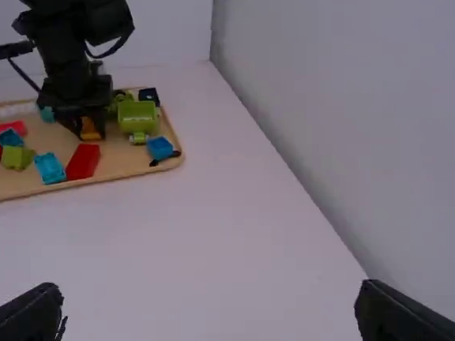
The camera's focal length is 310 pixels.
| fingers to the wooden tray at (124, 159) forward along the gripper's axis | 40.5 cm |
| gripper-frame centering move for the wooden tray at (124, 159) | left by 14.1 cm, down by 11.2 cm |
